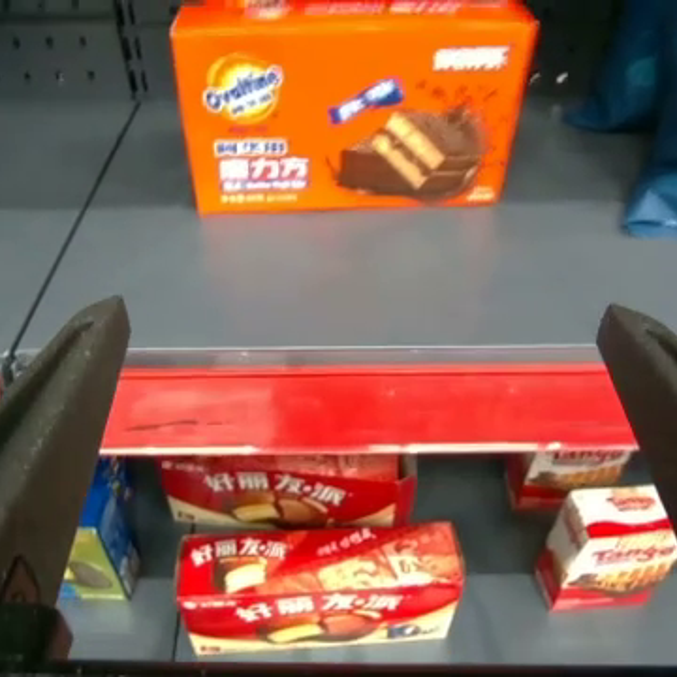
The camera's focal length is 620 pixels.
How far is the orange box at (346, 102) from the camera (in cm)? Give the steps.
Physical size: about 17.6 cm
Opposite edges: (181, 108), (522, 96)
Size in the image = sqrt((522 - 181)^2 + (108 - 96)^2) = 341 px
Depth = focal length * physical size / size in the image = 620 * 17.6 / 341 = 32.0 cm
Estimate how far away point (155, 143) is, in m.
0.421
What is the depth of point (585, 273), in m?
0.320
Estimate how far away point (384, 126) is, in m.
0.330
